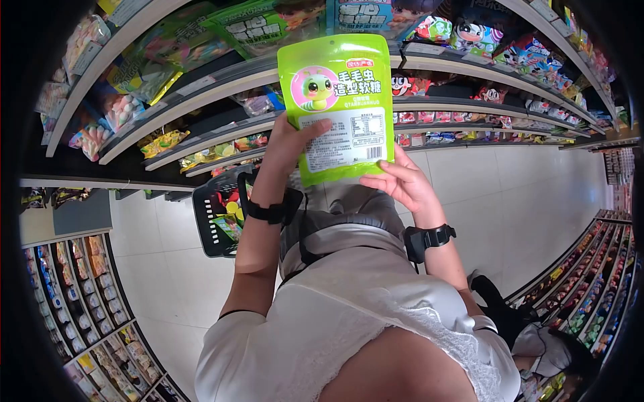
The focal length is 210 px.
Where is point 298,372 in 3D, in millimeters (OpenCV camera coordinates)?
(-31, 147, 136)

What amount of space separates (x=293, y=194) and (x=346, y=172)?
11.8cm

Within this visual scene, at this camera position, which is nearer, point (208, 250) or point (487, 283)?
point (208, 250)

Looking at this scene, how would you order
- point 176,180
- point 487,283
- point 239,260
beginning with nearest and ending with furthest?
point 239,260, point 176,180, point 487,283

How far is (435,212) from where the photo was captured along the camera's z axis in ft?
1.135

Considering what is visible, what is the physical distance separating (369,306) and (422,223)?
0.218m

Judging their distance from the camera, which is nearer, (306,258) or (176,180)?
(306,258)

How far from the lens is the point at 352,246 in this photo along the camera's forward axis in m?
0.377

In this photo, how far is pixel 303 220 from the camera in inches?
20.14

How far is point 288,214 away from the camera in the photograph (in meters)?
0.397

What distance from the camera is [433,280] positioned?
0.783ft

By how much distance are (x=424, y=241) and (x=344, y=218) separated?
0.584 feet

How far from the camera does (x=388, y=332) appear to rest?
0.174 metres

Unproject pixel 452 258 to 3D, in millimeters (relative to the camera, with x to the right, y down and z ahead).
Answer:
(226, 101, 340)

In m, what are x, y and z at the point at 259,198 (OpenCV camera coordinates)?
(-0.121, -0.012, 0.319)

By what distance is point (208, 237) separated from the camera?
942 millimetres

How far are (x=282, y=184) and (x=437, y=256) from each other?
0.312 meters

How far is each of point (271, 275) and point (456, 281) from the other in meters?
0.354

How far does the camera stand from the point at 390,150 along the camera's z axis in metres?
0.348

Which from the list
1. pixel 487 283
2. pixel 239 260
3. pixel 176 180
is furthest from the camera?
pixel 487 283

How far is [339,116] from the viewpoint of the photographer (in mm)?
303

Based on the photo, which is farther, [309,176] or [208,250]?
[208,250]

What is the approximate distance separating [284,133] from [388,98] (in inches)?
6.89
